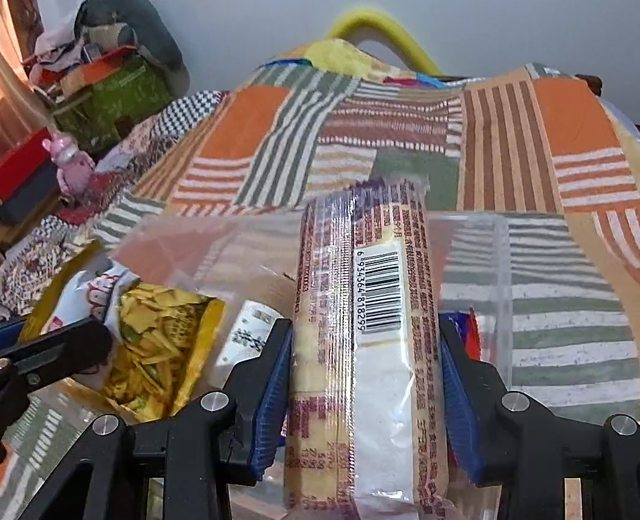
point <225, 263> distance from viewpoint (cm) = 32.1
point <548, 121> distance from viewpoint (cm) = 42.8
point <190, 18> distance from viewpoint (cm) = 135.2
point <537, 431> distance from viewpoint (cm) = 6.3
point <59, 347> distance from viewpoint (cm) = 11.0
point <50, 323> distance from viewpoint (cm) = 12.3
